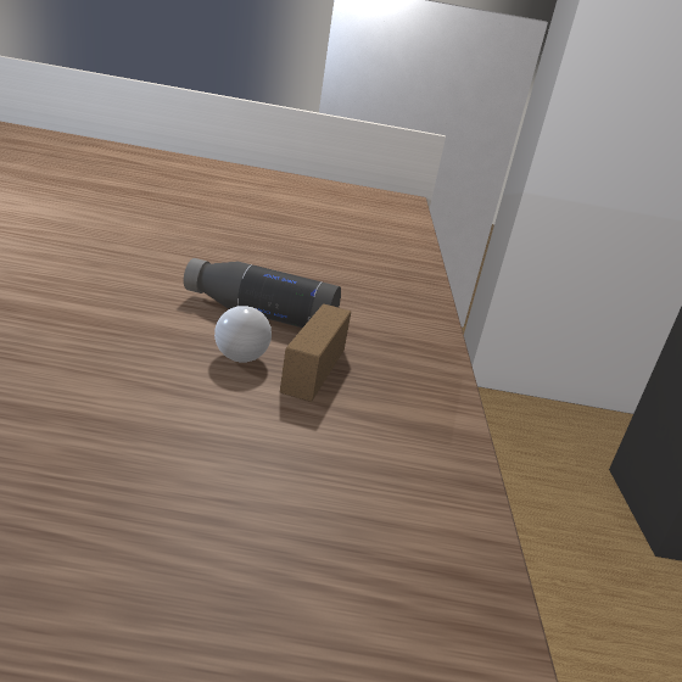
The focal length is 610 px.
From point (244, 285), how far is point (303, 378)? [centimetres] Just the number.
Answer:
13.4
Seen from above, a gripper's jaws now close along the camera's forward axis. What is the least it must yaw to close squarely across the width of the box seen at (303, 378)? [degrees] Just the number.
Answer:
75
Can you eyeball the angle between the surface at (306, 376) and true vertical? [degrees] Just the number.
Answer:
0
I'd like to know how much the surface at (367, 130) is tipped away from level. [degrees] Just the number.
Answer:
89
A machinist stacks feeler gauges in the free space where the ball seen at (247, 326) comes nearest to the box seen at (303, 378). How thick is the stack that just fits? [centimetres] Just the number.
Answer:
2.3
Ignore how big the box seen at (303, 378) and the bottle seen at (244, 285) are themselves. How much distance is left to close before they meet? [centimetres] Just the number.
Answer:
0.6
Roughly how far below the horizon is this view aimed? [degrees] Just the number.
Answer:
26
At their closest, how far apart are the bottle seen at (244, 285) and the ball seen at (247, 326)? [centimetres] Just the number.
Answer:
4.3
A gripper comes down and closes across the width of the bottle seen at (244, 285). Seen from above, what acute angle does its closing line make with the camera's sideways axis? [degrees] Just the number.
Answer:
80
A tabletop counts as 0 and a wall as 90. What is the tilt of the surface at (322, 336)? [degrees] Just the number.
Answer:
1
